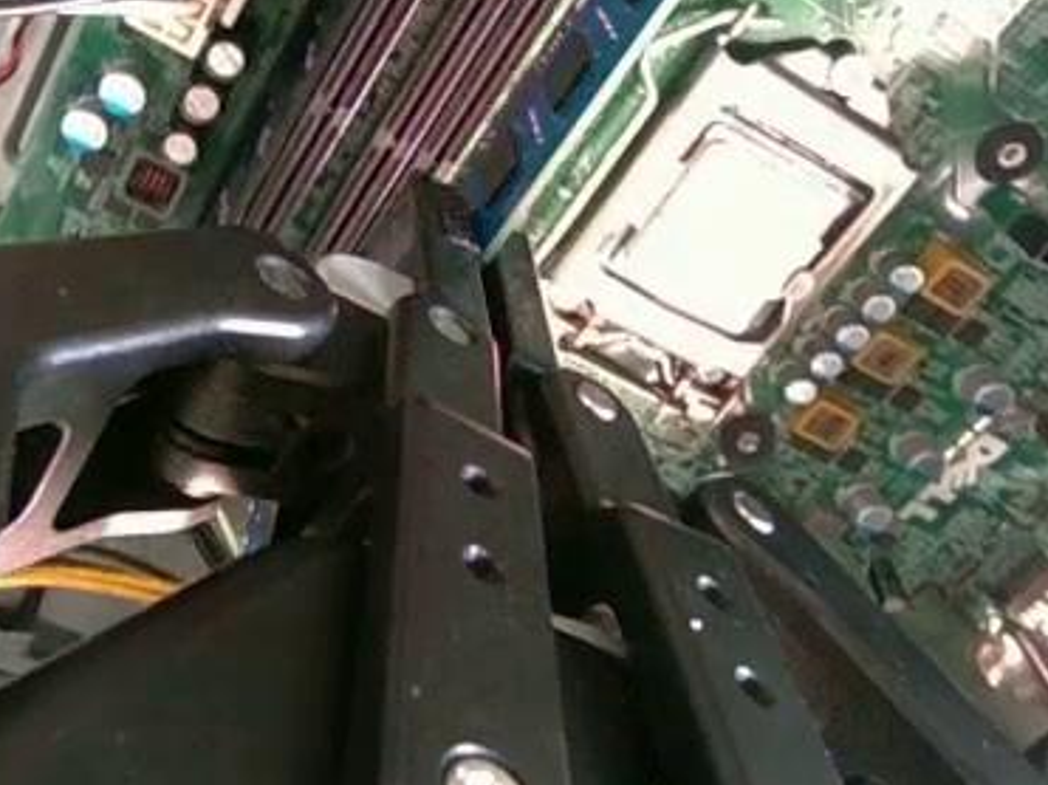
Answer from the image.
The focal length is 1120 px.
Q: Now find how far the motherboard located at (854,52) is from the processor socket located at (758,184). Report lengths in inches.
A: My estimate is 1.1 in.
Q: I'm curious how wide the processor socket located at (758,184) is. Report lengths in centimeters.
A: Best guess: 5.5 cm.
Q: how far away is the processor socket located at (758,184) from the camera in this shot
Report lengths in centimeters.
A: That's 19.9 cm.
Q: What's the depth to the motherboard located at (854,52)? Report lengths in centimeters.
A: Its depth is about 18.9 cm.
